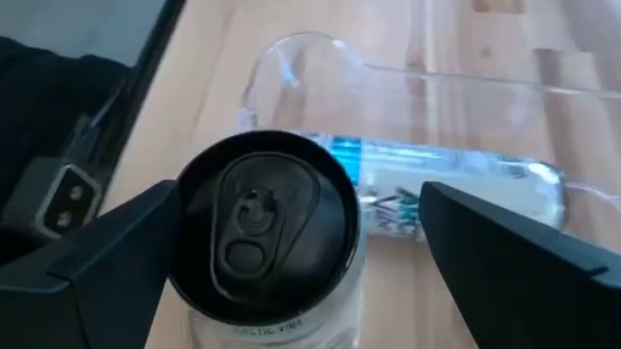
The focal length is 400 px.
**What's the move from fingertips to the can located at (269, 268), per gripper axis?**
0.010 m left, 0.010 m down and 0.017 m back.

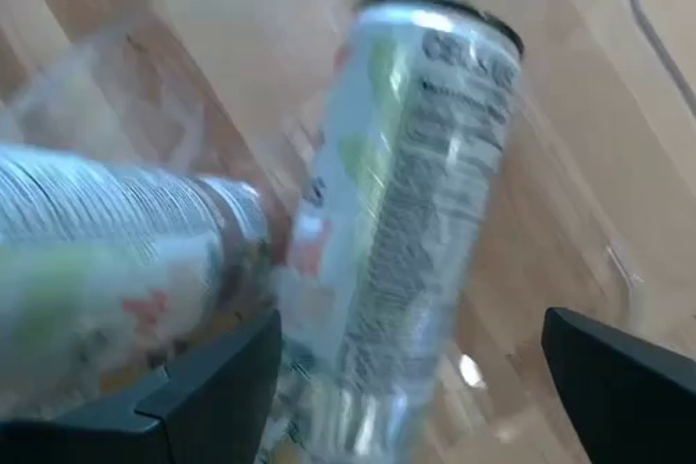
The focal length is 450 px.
**What's the move from fingertips to the can located at (86, 254), per gripper axis?**
0.072 m left, 0.021 m up and 0.008 m back.

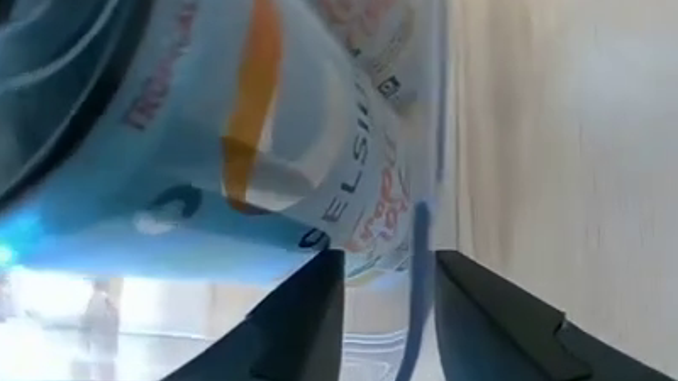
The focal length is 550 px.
**What's the move from fingertips to the can located at (97, 110), per gripper axis?**
0.036 m left, 0.042 m up and 0.039 m back.

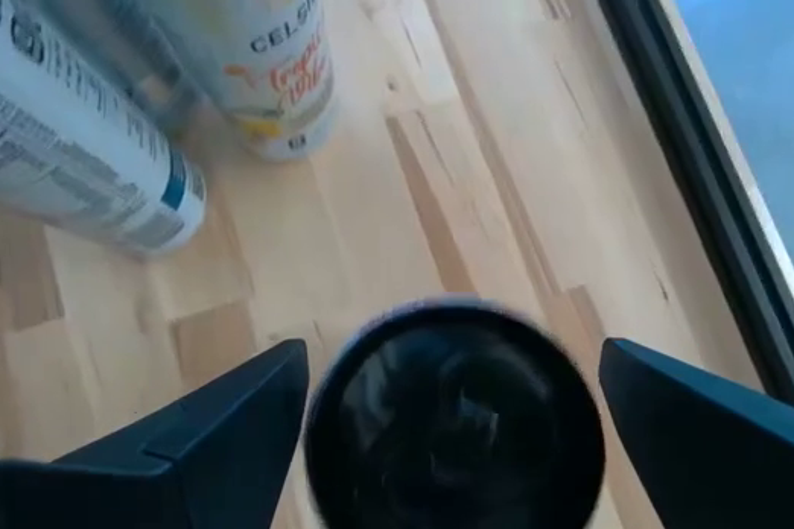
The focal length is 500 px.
**What's the move from fingertips to the can located at (37, 139), per gripper axis?**
0.111 m left, 0.044 m up and 0.038 m forward.

